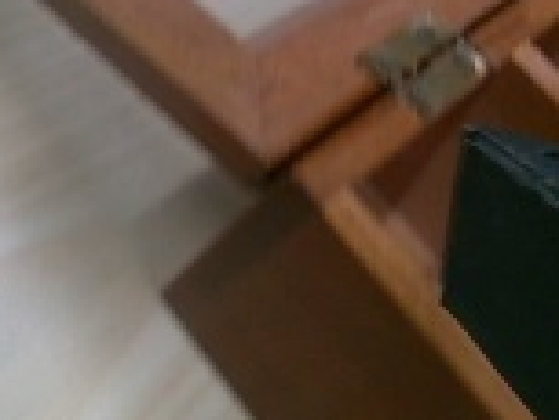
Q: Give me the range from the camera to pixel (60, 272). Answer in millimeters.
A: 148 mm
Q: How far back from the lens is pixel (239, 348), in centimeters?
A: 14.7 cm
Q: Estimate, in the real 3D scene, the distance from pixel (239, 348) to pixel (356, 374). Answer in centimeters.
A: 2.4 cm
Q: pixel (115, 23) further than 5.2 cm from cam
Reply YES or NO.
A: YES
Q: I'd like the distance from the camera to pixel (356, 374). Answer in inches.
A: 5.1 in
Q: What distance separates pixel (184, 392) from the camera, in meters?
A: 0.151 m
